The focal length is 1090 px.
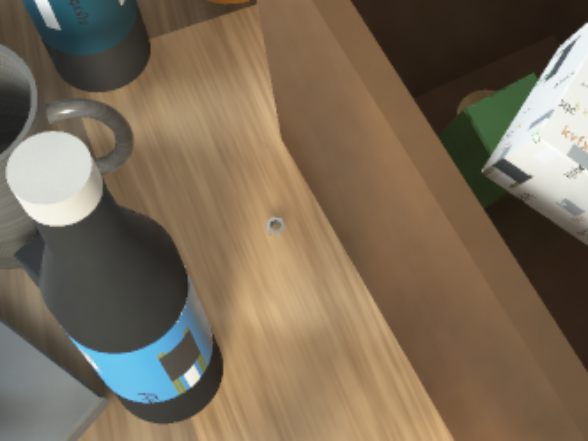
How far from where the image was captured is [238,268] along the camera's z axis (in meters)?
0.64

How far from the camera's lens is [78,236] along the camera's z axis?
1.393 ft

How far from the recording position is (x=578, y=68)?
0.37m

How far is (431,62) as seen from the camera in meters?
0.65

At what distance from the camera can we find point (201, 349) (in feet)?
1.80

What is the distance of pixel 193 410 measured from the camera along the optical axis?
593 millimetres

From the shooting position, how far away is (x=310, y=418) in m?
0.59

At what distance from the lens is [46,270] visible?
46.5 centimetres
